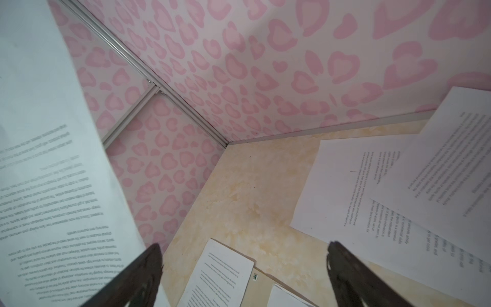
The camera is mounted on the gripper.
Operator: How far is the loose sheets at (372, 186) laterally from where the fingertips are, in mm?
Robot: 220 mm right
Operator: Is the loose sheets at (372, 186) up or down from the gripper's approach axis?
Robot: down
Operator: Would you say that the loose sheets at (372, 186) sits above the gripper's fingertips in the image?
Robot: yes
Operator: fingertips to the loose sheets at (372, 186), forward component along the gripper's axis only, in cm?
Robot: 17.2 cm
